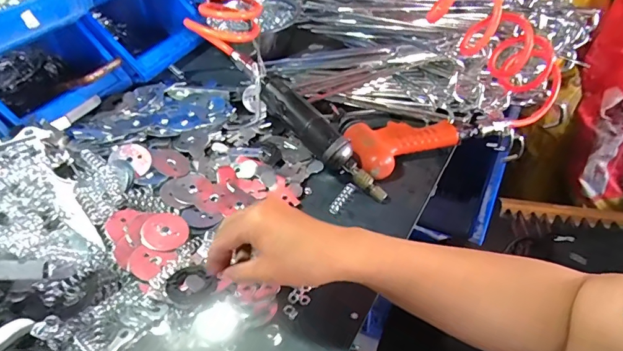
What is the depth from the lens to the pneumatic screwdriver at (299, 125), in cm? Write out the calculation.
Opposite edges: (232, 50), (385, 200)
Real span parallel to the image plane ≈ 26.7 cm
Span in pixels = √((385 - 232)² + (200 - 50)²) = 214 px
Focal length ≈ 420 px
Distance = focal length · real span / span in pixels = 420 · 26.7 / 214 = 52.4 cm
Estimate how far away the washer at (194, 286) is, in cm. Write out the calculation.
Opposite edges: (165, 286), (216, 286)
Real span parallel to the image plane ≈ 4.9 cm
Span in pixels = 216 - 165 = 51 px
Distance = focal length · real span / span in pixels = 420 · 4.9 / 51 = 40.4 cm
